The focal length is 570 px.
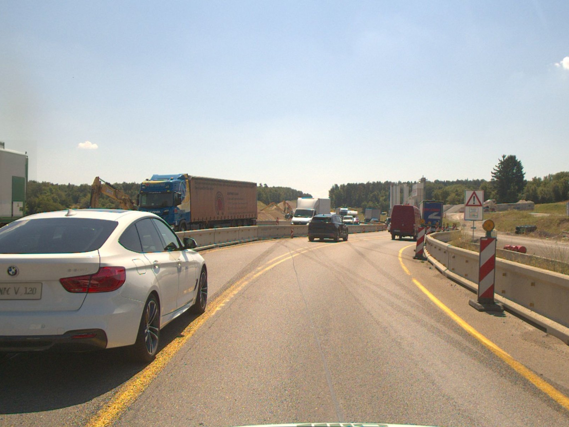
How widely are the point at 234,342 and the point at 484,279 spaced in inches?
203

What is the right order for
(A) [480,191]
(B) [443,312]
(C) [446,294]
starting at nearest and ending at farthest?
(B) [443,312] → (C) [446,294] → (A) [480,191]

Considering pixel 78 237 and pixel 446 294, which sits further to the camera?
pixel 446 294

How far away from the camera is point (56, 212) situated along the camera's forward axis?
5.56 m

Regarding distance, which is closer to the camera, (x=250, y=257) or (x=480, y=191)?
(x=250, y=257)

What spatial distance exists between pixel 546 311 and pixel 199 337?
5077 millimetres

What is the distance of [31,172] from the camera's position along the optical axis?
64.7 feet

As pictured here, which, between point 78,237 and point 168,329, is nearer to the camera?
point 78,237

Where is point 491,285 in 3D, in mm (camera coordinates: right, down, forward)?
(3642, 1203, 9956)

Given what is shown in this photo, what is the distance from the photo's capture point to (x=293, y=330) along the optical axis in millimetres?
7646

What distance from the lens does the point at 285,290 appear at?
39.0 ft

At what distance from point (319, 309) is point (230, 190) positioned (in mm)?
35838

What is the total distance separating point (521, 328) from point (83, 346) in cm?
624

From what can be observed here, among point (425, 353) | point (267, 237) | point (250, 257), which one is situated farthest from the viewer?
point (267, 237)

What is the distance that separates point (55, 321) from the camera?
419 cm

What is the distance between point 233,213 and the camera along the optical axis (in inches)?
1779

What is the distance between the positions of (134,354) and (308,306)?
4.82 m

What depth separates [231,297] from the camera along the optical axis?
35.3 ft

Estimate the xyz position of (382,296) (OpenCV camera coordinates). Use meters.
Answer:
(1.95, 1.57, 11.31)

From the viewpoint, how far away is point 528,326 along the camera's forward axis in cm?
827

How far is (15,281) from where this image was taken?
162 inches

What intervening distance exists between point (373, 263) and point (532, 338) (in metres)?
11.7

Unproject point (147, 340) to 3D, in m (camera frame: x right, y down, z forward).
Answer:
(-1.34, 1.19, 5.71)
